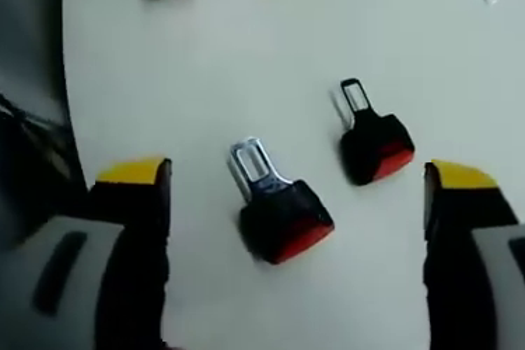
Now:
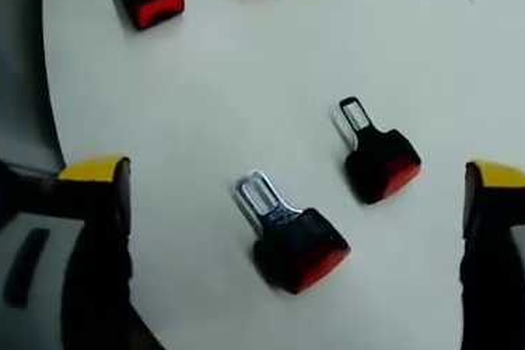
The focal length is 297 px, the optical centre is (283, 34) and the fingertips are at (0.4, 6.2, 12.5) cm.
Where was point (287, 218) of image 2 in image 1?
[276, 187]
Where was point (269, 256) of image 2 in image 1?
[254, 224]
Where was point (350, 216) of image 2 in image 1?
[339, 194]
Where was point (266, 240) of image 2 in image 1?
[253, 206]
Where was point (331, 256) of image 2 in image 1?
[314, 231]
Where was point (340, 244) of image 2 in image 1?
[325, 220]
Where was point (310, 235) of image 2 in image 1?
[296, 207]
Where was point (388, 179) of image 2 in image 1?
[380, 162]
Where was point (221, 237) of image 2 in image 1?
[212, 204]
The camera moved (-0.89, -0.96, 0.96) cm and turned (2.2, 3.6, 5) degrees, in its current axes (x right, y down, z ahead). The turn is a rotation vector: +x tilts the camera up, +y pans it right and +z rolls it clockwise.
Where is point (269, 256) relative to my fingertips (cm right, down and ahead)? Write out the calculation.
In image 1: (254, 224)
Lens distortion: large, but it has little effect on this depth
With the camera's turn undone = (254, 224) rotated by (-2.2, -3.6, -5) degrees = (252, 245)
Disparity in x = 252 - 269 = -17 px
Pixels from centre = 252 - 283 = -31 px
Depth = (focal length · move right - pixels from centre · move ahead) / disparity = (297 · (-0.89) - (-31) · 0.96) / (-17) = (-264.33 - (-29.76)) / (-17) = -234.57 / (-17) = 13.8 cm
Right of the camera ≈ -0.8 cm
Down from the camera ≈ 13.0 cm
Offset = (right, down, depth) - fingertips = (-0.8, 13.0, 13.8) - (0.4, 6.2, 12.5) = (-1.2, 6.8, 1.3) cm
Between the fingers? no
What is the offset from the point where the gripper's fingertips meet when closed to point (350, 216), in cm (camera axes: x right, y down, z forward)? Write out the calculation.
In image 1: (339, 194)
Lens distortion: too large to triangulate
Estimated depth ≈ 18.8 cm
Right of the camera ≈ 5.0 cm
Down from the camera ≈ 13.6 cm
Offset = (right, down, depth) - fingertips = (5.0, 13.6, 18.8) - (0.4, 6.2, 12.5) = (4.6, 7.4, 6.3) cm
Between the fingers? no
